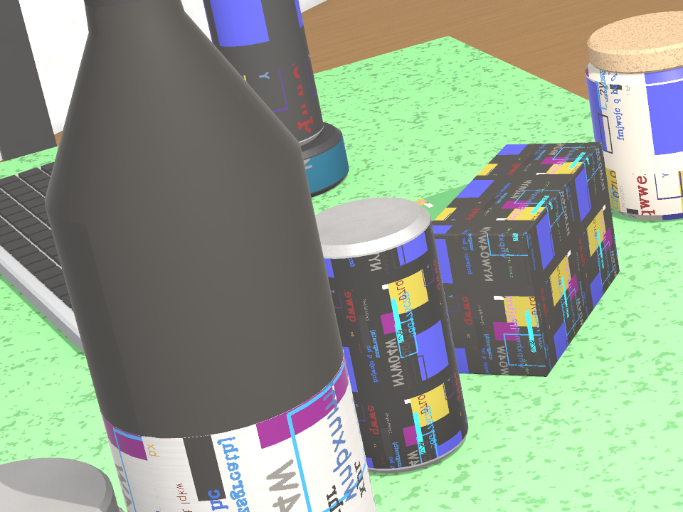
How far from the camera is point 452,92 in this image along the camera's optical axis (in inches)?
54.87

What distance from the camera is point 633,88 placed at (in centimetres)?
102.9

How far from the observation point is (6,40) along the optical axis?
12.999 feet

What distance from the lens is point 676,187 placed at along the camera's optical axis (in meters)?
1.047

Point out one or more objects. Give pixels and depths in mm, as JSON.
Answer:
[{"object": "box", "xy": [526, 256], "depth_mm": 872}]

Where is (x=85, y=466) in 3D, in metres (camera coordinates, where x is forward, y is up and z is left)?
(0.635, -0.078, 0.095)

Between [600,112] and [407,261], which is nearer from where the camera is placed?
[407,261]

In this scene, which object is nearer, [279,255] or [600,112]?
[279,255]

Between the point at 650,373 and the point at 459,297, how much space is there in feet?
0.349

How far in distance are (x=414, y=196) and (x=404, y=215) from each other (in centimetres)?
37.6

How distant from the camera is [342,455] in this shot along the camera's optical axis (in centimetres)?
59.4

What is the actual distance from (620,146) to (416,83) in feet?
1.328

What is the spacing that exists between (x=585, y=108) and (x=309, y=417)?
2.491ft

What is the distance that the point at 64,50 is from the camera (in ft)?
14.608

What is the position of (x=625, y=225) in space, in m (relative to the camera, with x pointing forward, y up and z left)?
(1.068, 0.019, -0.177)

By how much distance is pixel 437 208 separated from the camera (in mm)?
1070

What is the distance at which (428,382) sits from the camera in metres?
0.818

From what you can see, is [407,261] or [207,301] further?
[407,261]
